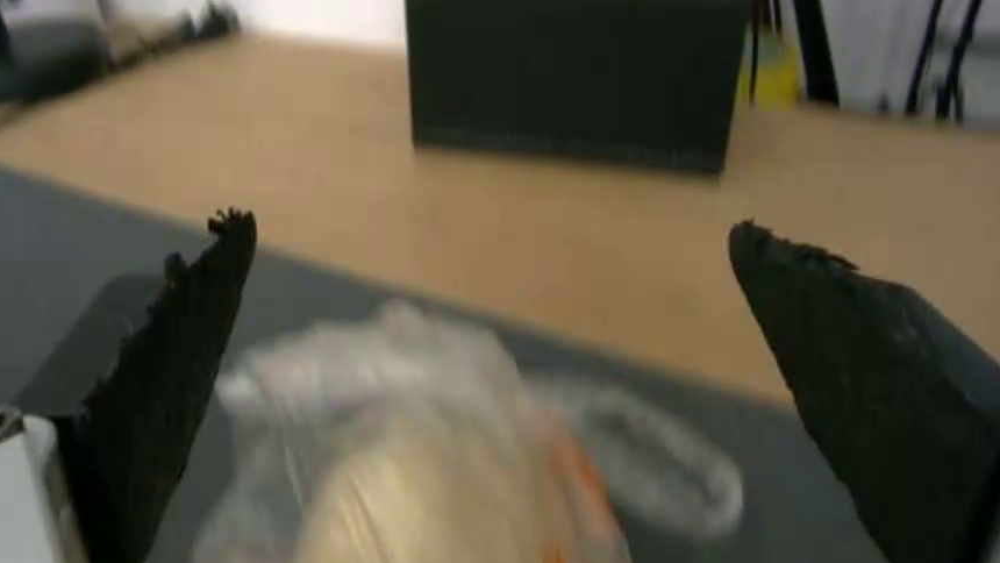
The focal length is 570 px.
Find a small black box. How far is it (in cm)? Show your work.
Pixel: (594, 44)
Edges: (407, 34), (741, 58)
Apparent size = √((741 - 407)² + (58 - 34)²) = 335 px
Real size ≈ 19.1 cm
Depth = focal length × real size / apparent size = 570 × 19.1 / 335 = 32.5 cm
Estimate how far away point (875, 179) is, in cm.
31.2
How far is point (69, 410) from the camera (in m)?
0.071
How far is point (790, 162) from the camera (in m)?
0.330
